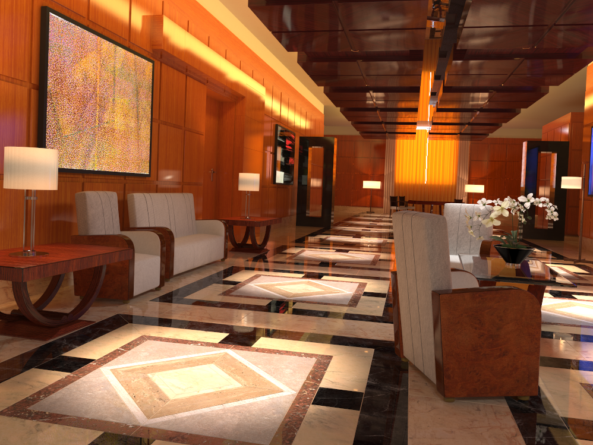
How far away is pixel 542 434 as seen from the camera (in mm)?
2446

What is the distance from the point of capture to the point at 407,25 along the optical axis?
6906 millimetres

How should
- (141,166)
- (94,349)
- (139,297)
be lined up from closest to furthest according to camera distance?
(94,349)
(139,297)
(141,166)

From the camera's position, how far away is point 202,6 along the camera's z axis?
810 centimetres

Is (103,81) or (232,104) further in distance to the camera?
(232,104)

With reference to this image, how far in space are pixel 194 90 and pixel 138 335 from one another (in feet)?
16.5

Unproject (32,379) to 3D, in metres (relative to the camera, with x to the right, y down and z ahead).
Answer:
(-1.40, 0.83, 2.82)

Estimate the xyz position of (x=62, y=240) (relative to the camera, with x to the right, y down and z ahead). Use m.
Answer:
(-2.26, 0.18, 5.08)

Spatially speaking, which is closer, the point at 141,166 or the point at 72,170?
the point at 72,170

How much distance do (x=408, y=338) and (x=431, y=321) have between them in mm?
429

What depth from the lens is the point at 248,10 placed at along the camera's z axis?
362 inches

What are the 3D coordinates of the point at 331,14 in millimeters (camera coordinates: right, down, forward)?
(441, -2634, 6568)

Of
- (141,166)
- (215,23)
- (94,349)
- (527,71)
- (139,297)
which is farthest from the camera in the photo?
(527,71)

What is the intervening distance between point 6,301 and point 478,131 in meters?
16.7

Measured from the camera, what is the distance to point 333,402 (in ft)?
8.85

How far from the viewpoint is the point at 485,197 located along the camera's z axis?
24.6 m

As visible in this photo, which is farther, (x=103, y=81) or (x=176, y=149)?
(x=176, y=149)

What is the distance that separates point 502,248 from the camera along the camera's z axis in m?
4.40

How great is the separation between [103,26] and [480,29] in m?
4.77

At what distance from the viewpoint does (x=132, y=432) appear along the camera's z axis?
2.29 meters

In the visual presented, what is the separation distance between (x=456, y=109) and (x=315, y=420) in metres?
13.1

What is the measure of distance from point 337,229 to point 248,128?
16.3 ft

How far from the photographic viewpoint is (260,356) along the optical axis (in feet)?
11.0
